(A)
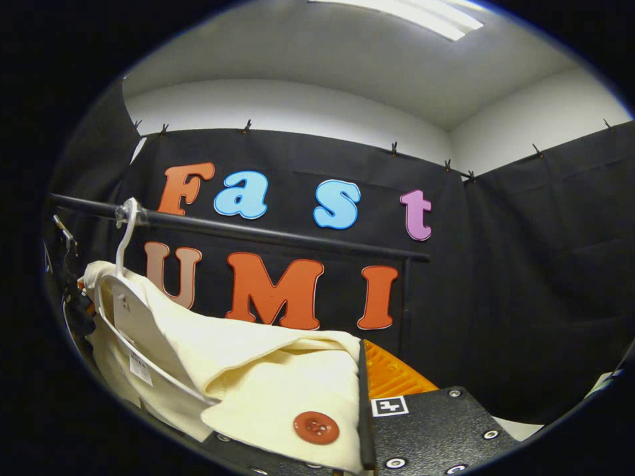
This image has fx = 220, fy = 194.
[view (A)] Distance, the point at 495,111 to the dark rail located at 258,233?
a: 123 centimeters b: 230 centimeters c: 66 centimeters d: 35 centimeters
b
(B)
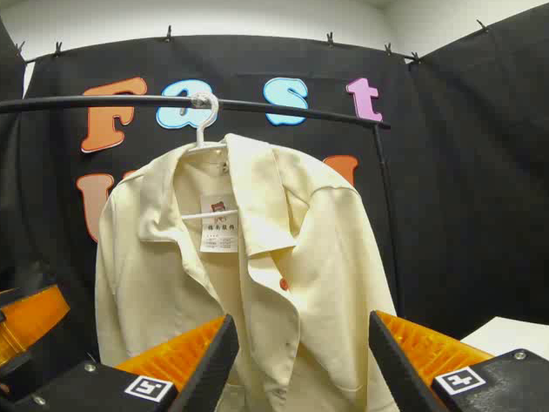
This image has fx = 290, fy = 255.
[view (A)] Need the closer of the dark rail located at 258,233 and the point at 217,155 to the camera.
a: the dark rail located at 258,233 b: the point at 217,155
a
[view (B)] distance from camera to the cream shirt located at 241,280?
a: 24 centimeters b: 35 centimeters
b
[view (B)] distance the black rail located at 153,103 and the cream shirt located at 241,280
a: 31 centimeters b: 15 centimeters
a
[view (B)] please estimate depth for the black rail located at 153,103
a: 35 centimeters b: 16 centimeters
a
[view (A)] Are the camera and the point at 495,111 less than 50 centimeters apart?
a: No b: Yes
a
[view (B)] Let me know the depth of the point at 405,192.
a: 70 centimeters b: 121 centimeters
b
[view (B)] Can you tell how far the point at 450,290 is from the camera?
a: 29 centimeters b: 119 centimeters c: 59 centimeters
b
